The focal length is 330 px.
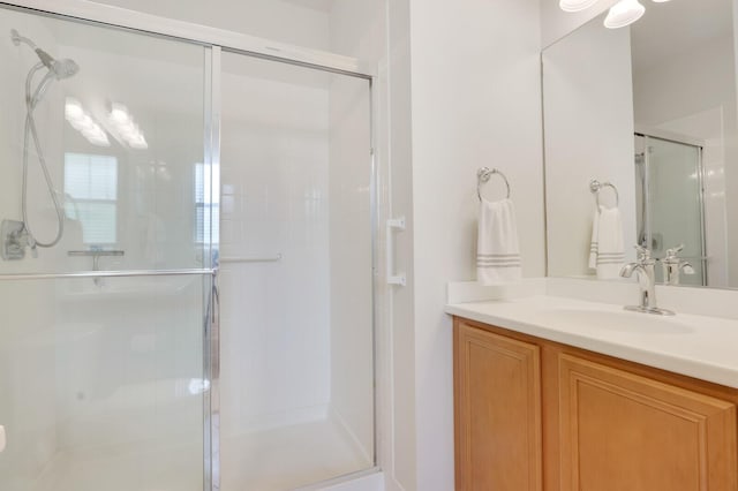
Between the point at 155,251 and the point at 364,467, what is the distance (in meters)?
1.52

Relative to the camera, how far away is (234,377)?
210cm

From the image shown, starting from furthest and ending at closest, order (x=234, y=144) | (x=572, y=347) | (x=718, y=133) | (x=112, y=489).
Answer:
(x=234, y=144) → (x=112, y=489) → (x=718, y=133) → (x=572, y=347)

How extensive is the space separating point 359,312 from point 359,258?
305mm

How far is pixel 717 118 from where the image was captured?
1.10 metres

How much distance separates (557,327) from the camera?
3.22 feet

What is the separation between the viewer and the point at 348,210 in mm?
2004

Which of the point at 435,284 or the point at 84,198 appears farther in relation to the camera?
the point at 84,198

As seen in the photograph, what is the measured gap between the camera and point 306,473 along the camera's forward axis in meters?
1.67

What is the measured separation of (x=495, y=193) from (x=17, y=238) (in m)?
2.13

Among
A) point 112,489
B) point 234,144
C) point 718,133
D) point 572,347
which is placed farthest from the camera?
point 234,144

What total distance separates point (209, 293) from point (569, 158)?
1796mm

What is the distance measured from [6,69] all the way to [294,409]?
2.25m

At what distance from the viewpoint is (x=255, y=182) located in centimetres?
214

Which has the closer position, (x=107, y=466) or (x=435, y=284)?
(x=435, y=284)

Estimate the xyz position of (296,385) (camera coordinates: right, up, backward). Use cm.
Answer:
(-48, -94, -225)

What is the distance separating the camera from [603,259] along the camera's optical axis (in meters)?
1.46

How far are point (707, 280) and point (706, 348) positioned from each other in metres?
0.52

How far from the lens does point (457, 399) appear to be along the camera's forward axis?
1356mm

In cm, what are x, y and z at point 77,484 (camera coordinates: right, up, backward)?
(-136, -112, -156)

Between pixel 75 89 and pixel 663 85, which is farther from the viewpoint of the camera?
pixel 75 89

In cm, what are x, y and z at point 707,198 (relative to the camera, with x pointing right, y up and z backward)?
(115, 16, -114)

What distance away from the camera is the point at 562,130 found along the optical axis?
1608mm
